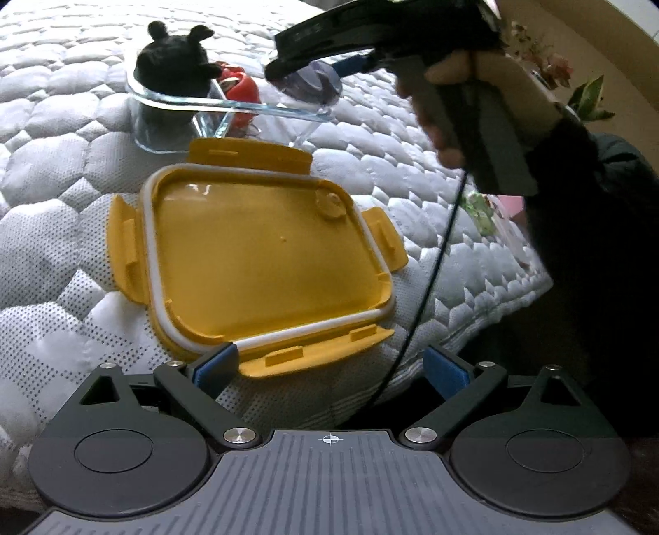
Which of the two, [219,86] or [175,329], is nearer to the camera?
[175,329]

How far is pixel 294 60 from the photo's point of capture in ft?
0.58

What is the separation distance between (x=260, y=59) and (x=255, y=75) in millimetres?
73

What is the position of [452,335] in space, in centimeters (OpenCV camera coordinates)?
(12.2, 6.5, 28.6)

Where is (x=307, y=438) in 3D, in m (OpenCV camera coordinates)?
(-0.005, 0.037, 0.061)

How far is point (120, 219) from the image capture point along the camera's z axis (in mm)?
142

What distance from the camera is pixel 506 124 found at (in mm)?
146

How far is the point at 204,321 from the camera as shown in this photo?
0.508 feet

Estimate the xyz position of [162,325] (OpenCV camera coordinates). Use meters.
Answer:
(-0.084, 0.028, 0.138)

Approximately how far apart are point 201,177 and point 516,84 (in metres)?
0.22

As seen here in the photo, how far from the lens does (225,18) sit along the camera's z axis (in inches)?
16.90

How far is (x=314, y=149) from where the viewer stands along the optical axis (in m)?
0.32

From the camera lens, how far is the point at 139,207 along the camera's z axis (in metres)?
0.16

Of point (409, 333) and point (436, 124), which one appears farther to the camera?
point (409, 333)

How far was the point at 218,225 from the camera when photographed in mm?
190

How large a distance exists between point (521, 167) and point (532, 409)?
15.1 cm

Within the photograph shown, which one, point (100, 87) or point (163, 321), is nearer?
point (163, 321)

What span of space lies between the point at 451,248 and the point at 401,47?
25.8 cm

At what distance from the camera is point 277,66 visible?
0.20 metres

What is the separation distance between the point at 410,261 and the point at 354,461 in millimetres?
255

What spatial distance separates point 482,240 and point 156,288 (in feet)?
1.44

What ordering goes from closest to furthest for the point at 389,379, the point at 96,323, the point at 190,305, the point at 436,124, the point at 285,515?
the point at 285,515
the point at 96,323
the point at 190,305
the point at 436,124
the point at 389,379

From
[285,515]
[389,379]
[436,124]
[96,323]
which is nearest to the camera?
[285,515]
